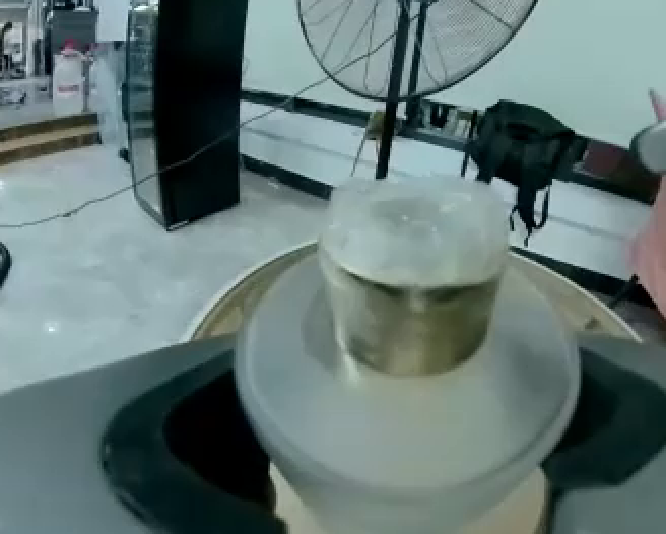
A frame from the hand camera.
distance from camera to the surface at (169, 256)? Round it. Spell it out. One hundred twenty-three centimetres.
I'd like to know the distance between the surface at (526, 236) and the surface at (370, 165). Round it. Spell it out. Eighty-five centimetres.
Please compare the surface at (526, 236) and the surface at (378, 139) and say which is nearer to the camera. The surface at (526, 236).
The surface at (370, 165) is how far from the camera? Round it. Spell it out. One hundred fifty centimetres.
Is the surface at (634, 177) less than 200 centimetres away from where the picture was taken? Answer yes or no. Yes.
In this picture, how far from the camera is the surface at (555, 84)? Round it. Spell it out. Ninety-five centimetres.
